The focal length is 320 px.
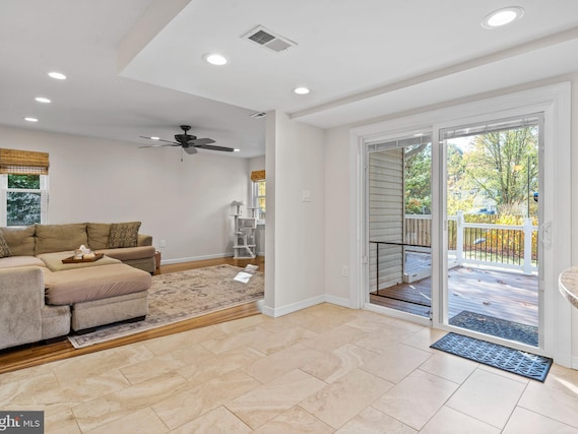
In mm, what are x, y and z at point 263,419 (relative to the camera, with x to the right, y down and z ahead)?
(-140, 1124, 1782)

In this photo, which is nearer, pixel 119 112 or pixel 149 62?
pixel 149 62

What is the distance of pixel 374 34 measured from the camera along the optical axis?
76.2 inches

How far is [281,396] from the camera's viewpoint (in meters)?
1.99

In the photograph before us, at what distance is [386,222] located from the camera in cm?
366

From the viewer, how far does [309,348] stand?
2.69m

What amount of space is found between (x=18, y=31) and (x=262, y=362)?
119 inches

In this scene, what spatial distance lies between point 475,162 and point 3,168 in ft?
21.5

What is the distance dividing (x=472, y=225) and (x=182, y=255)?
585cm

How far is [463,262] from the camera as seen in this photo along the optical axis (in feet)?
10.1

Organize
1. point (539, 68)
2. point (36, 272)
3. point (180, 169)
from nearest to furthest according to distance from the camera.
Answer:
point (539, 68) < point (36, 272) < point (180, 169)

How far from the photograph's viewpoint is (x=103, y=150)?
604cm

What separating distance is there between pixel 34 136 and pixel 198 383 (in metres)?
5.38

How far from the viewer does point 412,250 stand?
3.41 metres

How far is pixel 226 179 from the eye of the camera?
7773mm

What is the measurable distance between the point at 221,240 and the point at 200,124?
3.39 m

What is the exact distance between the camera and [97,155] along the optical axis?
597 centimetres

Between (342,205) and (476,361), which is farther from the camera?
(342,205)

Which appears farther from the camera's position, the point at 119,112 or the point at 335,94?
the point at 119,112

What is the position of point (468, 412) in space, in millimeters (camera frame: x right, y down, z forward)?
(1041, 1128, 1815)

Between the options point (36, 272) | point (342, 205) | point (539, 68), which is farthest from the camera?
point (342, 205)

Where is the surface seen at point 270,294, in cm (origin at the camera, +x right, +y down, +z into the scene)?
(-20, 86, 356)

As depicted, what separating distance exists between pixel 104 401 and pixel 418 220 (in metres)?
3.00
